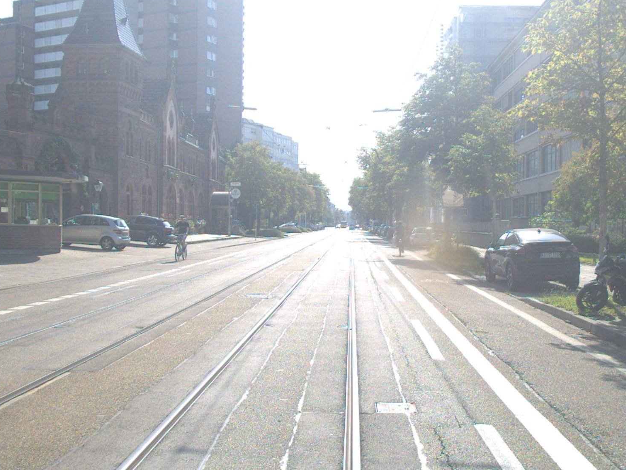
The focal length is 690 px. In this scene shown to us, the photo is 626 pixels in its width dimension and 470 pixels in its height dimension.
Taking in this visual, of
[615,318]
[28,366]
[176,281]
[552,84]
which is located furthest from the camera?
[176,281]

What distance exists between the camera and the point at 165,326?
10.2 meters

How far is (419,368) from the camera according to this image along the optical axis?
7.40 m

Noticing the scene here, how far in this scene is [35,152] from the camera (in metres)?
36.2

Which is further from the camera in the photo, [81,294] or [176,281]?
[176,281]

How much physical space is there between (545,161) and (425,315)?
57.0m

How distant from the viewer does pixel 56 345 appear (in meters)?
8.63

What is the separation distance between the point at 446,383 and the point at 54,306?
28.7 feet

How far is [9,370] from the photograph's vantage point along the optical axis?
724cm

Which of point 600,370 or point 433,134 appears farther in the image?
point 433,134

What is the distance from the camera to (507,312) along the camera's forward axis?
12.6 metres

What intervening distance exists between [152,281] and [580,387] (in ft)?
44.4

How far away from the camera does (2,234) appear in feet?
92.4

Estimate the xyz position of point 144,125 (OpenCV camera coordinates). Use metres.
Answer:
(-12.04, -7.48, 49.90)

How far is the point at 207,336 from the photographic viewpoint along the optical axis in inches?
371

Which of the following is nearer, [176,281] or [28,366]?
[28,366]

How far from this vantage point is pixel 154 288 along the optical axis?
649 inches

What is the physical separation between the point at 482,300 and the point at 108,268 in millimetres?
14603

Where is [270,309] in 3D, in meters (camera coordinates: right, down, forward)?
(-0.77, 1.28, 12.54)

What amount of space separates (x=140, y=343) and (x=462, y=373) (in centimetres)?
416

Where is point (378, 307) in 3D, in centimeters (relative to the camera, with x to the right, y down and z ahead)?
(124, 130, 1291)

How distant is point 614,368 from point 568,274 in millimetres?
9983

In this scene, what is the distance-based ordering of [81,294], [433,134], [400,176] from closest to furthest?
[81,294] < [433,134] < [400,176]
